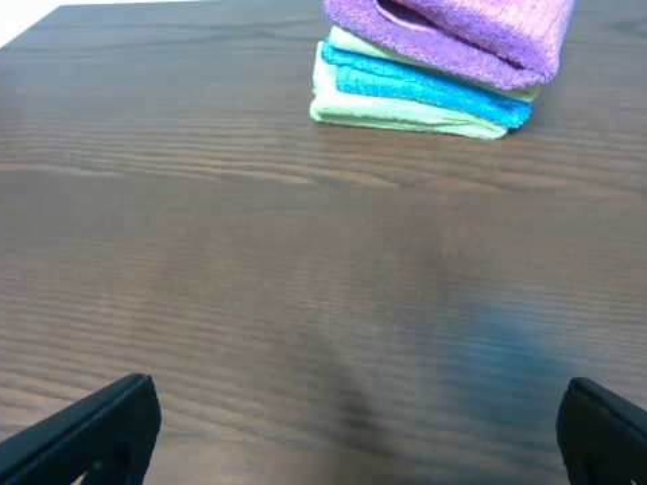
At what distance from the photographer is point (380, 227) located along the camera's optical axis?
0.947 ft

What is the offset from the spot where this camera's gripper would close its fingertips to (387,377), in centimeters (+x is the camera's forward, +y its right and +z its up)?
(12.6, 2.7, -3.5)

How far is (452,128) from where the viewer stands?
0.33 metres

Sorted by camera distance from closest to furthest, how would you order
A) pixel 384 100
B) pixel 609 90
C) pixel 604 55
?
1. pixel 384 100
2. pixel 609 90
3. pixel 604 55

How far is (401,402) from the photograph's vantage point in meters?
0.21

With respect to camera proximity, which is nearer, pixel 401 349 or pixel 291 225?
pixel 401 349

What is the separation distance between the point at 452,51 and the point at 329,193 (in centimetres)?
12.5

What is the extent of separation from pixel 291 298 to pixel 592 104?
29.2 cm

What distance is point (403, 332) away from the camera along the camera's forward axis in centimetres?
23.7

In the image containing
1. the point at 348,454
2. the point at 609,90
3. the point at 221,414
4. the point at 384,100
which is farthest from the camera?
the point at 609,90

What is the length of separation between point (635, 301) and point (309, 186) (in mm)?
218

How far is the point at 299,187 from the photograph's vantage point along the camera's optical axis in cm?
32.5

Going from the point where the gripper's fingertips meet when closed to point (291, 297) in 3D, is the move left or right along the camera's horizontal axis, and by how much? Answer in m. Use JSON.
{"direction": "left", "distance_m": 0.024}

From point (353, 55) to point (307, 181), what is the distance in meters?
0.10

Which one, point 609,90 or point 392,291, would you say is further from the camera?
point 609,90

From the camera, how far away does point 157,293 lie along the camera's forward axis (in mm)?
281

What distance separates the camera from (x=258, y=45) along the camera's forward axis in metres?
0.49

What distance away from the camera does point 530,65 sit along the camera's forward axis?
26.8cm

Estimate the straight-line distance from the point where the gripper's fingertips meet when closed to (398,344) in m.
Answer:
0.14

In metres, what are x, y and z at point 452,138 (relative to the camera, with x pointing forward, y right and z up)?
(0.339, 0.102, 0.082)

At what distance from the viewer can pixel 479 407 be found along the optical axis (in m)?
0.20

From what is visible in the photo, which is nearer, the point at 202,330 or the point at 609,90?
the point at 202,330

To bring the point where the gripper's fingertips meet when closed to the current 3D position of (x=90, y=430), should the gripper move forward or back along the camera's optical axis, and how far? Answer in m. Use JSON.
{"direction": "back", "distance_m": 0.019}

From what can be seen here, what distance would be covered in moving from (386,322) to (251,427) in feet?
0.29

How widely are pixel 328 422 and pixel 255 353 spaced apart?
56 mm

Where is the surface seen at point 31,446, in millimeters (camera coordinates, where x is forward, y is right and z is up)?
(65, -42, -29)

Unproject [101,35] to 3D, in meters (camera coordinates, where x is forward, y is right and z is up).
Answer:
(0.566, -0.278, 0.260)
